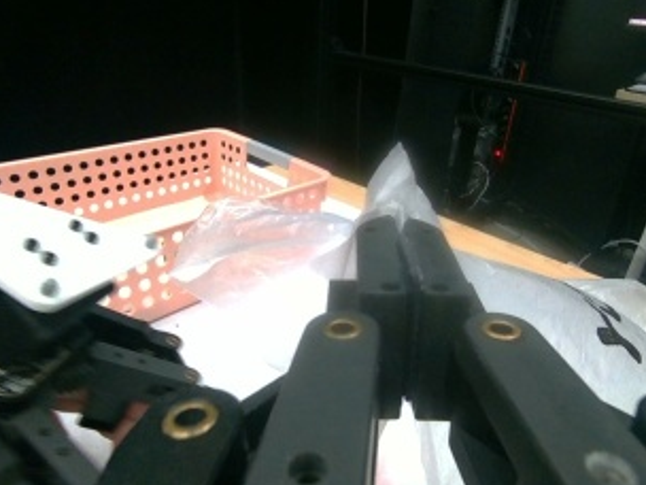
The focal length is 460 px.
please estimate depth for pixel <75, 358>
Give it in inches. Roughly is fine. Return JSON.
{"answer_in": 8}
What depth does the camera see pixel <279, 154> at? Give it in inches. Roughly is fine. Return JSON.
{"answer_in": 19}
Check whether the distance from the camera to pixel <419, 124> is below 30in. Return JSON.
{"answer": false}
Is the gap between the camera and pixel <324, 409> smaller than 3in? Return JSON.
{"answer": true}
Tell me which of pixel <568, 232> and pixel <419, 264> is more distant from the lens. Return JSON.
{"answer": "pixel <568, 232>"}
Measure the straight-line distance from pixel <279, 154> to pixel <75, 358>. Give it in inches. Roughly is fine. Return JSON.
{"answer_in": 13}
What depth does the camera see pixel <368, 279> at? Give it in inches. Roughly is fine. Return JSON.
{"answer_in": 3}
